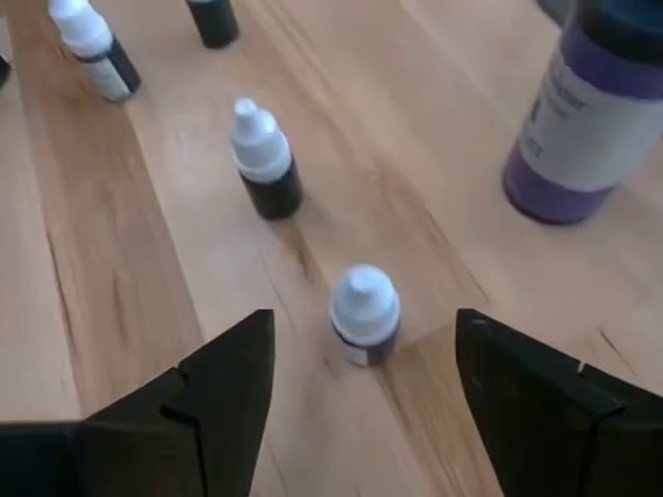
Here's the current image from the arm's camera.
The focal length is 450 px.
### Using only one horizontal arrow key, which one, right or left, walks a crosshair from the white-capped small bottle at <365, 301> onto the tiny bottle at <263, 158>?
Left

### Which of the white-capped small bottle at <365, 301> or the tiny bottle at <263, 158> sits with a smaller gap to the image's upper border?
The tiny bottle

### Looking from the camera, where would a wedge on the tiny bottle at <263, 158> stop it from drifting sideways into the white-capped small bottle at <365, 301>, right or left?
Right

